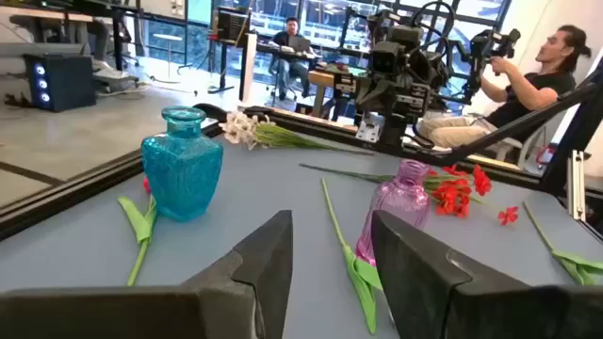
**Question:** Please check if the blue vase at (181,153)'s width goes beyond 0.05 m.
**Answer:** yes

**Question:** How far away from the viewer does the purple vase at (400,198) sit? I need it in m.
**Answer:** 0.299 m

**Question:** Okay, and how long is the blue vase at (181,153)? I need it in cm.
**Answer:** 13.4 cm

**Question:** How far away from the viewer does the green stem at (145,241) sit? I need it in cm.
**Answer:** 32.5 cm

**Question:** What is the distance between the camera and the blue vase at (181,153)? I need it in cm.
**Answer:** 32.5 cm

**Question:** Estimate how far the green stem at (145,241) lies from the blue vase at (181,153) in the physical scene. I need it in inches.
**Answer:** 4.0 in

